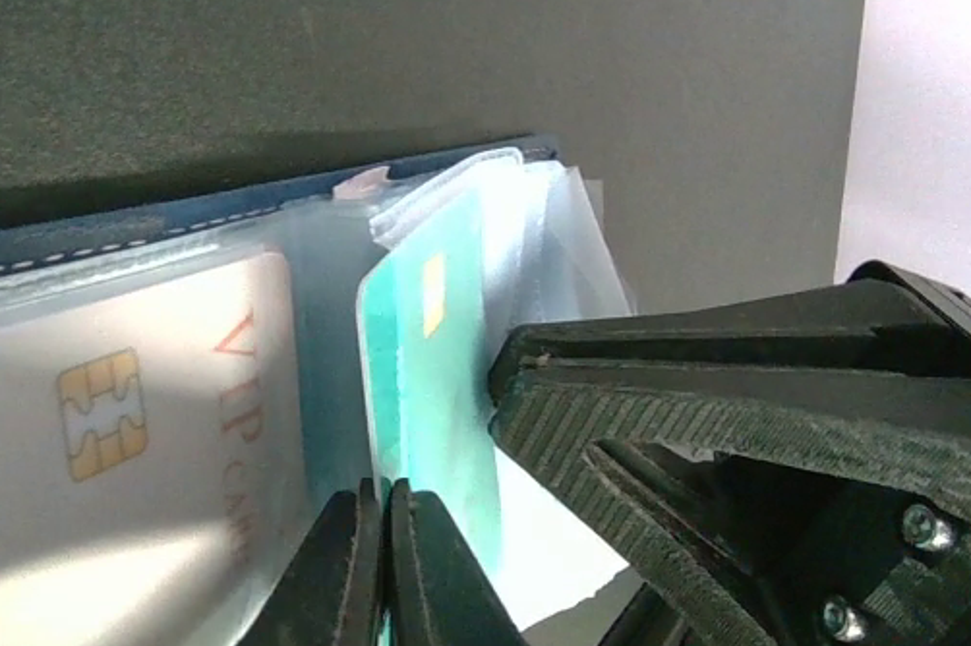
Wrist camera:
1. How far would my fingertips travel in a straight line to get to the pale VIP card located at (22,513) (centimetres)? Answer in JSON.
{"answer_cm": 4.5}
